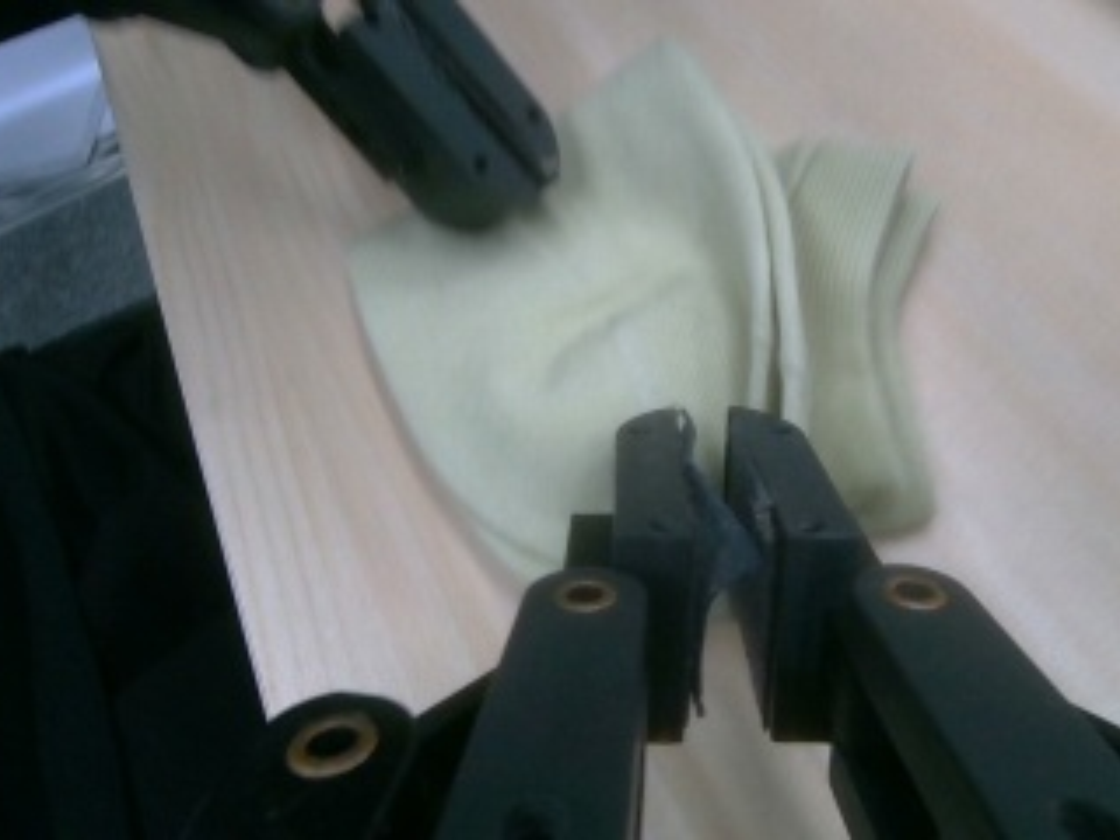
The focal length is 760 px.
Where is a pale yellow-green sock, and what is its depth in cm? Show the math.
Pixel: (628, 299)
Endpoints: (368, 343), (910, 274)
Size in pixels = √((910 - 368)² + (343 - 274)²) = 546 px
Real size ≈ 10.5 cm
Distance from the camera = focal length × real size / size in pixels = 760 × 10.5 / 546 = 14.6 cm
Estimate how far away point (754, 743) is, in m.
0.111
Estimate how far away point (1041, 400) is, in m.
0.129
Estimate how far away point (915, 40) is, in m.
0.171
